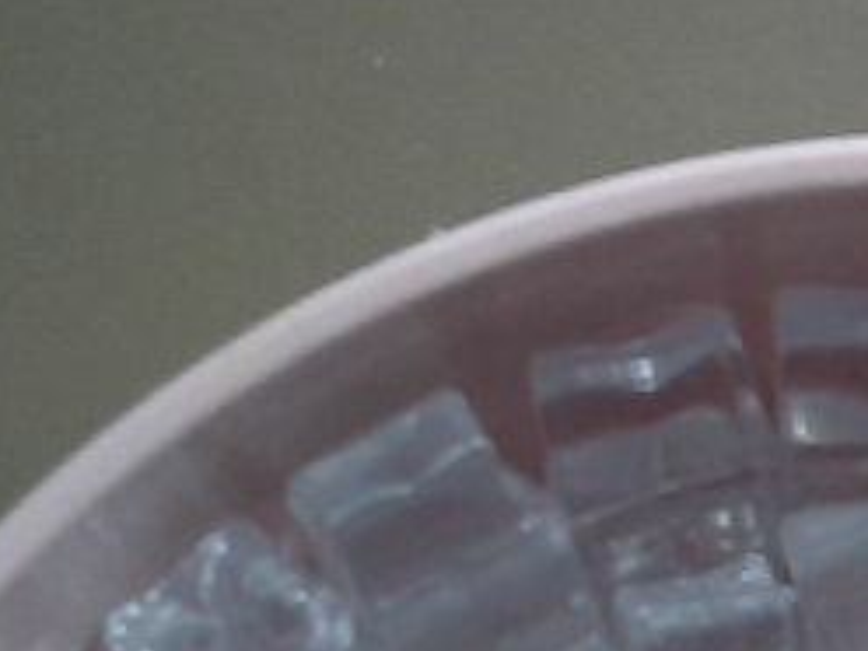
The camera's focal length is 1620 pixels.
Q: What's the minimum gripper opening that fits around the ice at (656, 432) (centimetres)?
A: 2.4 centimeters.
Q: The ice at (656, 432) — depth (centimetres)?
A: 17.0 centimeters.
